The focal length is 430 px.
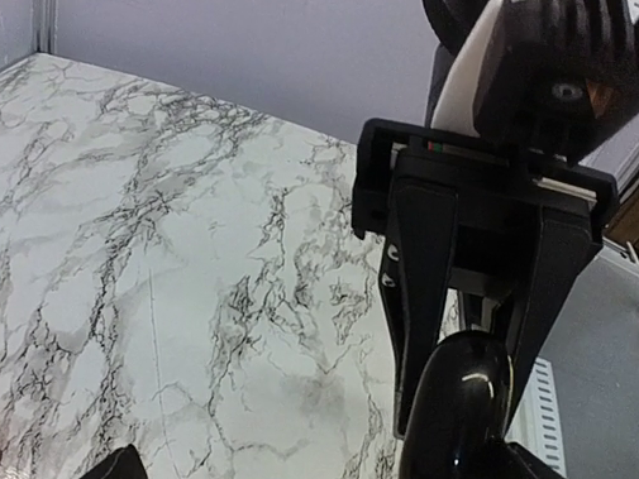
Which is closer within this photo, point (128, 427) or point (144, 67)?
point (128, 427)

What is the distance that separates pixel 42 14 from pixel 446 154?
753 millimetres

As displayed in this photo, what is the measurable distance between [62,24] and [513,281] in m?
0.787

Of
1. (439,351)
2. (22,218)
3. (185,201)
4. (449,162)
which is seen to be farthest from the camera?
(185,201)

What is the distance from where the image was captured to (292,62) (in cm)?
59.5

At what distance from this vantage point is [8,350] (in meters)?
0.252

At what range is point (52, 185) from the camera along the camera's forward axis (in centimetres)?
37.8

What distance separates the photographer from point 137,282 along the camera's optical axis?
1.098 ft

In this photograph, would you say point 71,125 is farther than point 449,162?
Yes

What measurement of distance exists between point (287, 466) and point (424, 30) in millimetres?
547

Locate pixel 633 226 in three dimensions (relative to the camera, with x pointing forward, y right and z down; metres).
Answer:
(2.375, 2.134, -0.104)

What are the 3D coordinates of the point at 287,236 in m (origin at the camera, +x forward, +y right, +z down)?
(0.427, -0.032, -0.003)

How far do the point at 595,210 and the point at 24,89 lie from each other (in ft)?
2.157

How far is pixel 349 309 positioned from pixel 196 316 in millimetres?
137

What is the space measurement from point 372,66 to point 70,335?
1.686 feet

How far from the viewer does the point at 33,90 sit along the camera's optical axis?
485mm

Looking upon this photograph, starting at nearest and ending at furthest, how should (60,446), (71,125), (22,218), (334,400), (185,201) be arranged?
(60,446), (334,400), (22,218), (185,201), (71,125)

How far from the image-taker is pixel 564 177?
0.449 ft

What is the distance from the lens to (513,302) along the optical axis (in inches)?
5.21

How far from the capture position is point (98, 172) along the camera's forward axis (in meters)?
0.411

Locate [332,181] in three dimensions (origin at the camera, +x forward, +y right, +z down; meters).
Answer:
(0.519, 0.015, -0.071)

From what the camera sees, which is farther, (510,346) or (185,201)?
(185,201)

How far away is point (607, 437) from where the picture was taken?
14.21 inches
